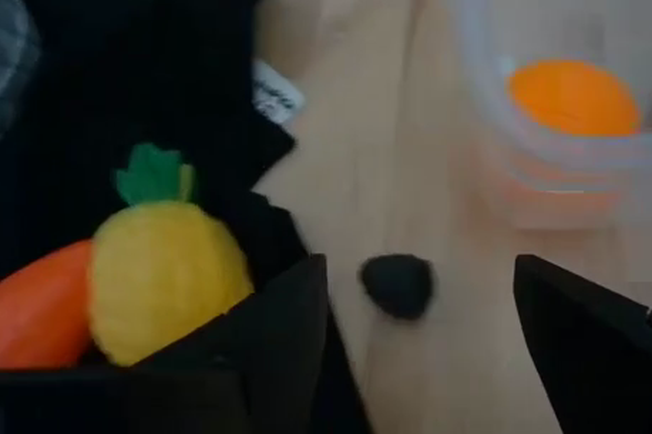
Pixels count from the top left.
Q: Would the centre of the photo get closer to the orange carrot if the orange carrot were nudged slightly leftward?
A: no
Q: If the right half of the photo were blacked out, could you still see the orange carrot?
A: yes
